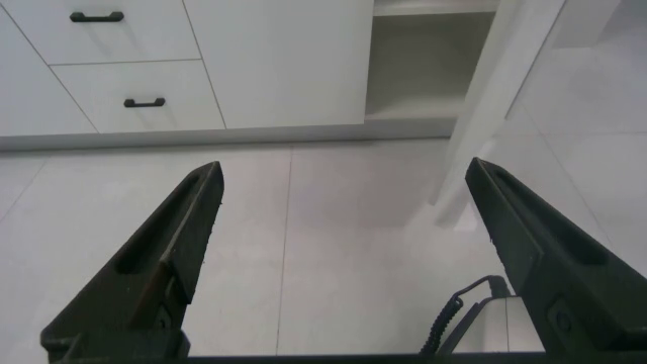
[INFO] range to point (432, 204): 87.0 centimetres
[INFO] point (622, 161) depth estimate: 97.6 centimetres
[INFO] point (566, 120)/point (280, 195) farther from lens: point (566, 120)
